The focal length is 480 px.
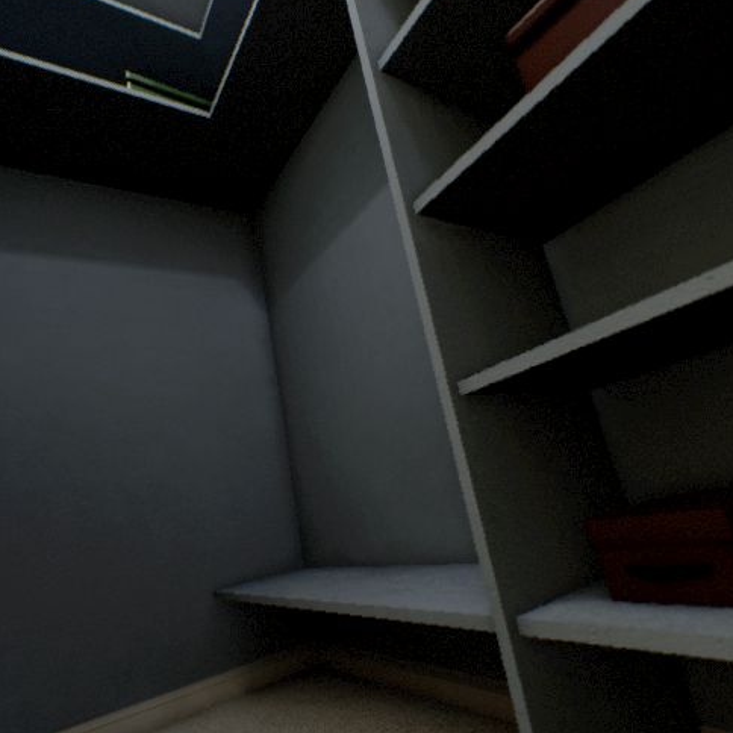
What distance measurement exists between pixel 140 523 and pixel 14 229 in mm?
1052

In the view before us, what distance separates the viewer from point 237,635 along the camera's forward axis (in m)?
1.56

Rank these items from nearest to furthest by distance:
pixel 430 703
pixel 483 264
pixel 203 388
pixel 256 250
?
pixel 483 264 < pixel 430 703 < pixel 203 388 < pixel 256 250

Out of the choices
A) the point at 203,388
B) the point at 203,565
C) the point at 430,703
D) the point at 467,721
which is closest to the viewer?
the point at 467,721

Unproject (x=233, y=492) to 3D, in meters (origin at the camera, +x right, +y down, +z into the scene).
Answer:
(-0.47, 0.45, 1.70)

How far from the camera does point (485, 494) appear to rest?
0.65 m

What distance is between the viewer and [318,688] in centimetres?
142

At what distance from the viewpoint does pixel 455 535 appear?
3.77 ft

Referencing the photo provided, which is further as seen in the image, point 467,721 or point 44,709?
point 44,709

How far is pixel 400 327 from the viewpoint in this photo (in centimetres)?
132

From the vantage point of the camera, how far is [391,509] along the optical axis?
1.34 m

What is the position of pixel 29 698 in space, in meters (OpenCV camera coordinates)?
(-0.87, 0.86, 1.24)

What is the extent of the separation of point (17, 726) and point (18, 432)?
76cm

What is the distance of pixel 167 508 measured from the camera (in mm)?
1568

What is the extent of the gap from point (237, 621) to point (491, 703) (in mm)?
871

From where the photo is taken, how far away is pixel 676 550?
540 mm

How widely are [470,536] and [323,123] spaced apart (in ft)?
4.58

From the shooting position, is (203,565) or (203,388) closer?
(203,565)

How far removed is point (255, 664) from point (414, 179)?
154 cm

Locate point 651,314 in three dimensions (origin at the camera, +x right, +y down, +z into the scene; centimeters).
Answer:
(28, -5, 48)

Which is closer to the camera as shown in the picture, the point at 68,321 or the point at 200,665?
the point at 200,665

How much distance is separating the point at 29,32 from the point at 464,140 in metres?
1.58

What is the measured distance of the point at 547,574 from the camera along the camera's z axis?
67cm
